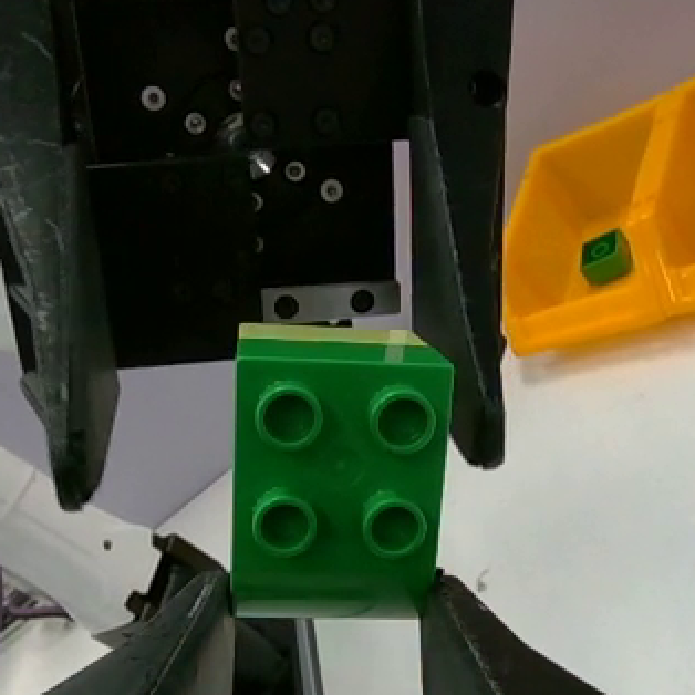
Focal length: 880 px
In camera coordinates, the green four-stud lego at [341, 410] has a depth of 12.7 cm.
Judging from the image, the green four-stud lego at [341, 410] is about 4.4 cm long.
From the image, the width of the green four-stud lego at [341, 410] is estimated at 3.1 cm.
